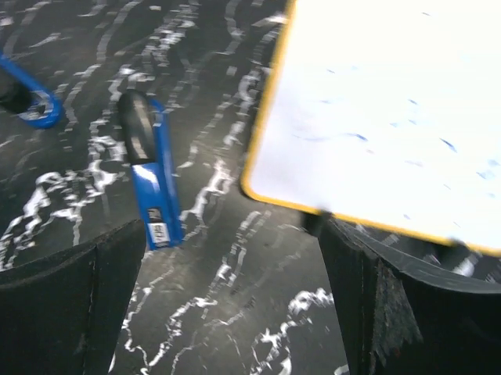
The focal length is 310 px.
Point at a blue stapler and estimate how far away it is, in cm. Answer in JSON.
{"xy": [143, 121], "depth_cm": 26.4}
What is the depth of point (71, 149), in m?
0.309
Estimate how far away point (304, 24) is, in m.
0.221
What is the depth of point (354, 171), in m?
0.280
